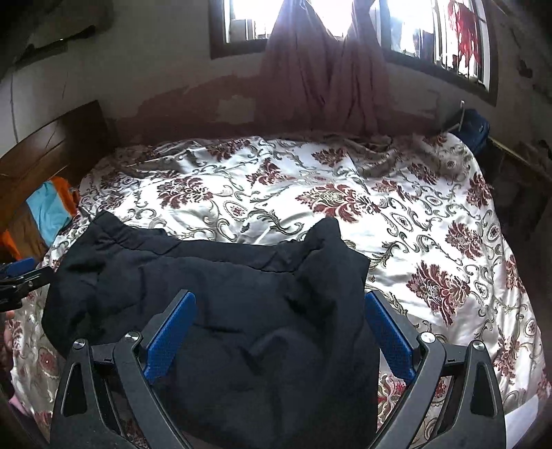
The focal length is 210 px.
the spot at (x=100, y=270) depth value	25.0cm
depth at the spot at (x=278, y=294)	24.8cm
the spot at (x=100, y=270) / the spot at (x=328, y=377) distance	34.9cm
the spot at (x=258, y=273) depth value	26.8cm
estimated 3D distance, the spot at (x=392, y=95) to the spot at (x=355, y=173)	65.2cm
